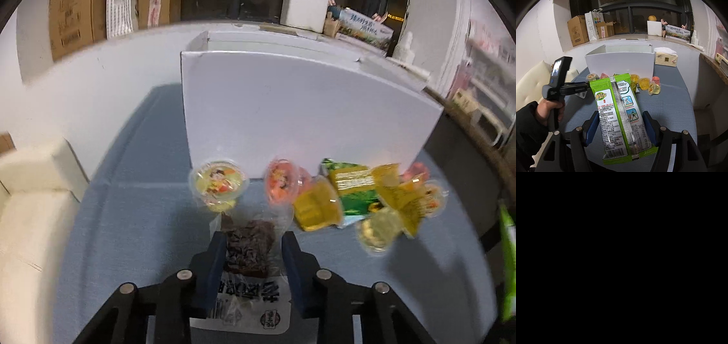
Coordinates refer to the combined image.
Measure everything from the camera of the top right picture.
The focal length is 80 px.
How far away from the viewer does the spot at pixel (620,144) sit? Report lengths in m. Depth: 0.085 m.
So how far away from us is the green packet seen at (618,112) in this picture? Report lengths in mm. 110 mm from the camera.
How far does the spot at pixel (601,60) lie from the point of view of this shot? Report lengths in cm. 30.5 cm from the camera.
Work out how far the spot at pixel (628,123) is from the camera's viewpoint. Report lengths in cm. It's roughly 10.0 cm from the lens.
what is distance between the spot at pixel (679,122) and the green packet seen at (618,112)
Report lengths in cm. That's roughly 19.2 cm.
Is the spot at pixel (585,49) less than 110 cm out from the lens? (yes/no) yes
